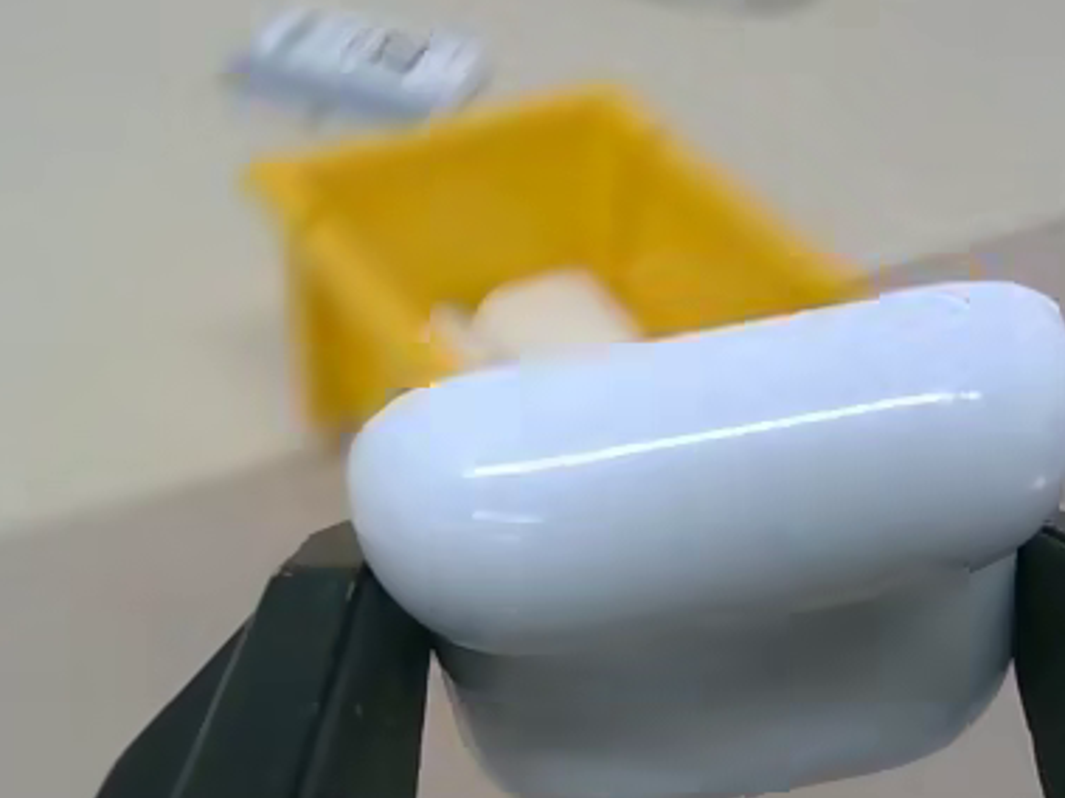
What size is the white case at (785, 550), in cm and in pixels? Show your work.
True size ≈ 4.6 cm
Endpoints: (417, 617), (1056, 502)
Size in the image = sqrt((1056 - 417)^2 + (617 - 502)^2) = 649 px
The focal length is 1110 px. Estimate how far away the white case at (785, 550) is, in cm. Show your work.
Depth = focal length * true size / size in the image = 1110 * 4.6 / 649 = 7.9 cm
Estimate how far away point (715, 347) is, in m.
0.081
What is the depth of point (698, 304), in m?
0.310
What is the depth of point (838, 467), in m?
0.074
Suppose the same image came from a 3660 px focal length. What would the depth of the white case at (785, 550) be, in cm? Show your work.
Depth = focal length * true size / size in the image = 3660 * 4.6 / 649 = 25.9 cm
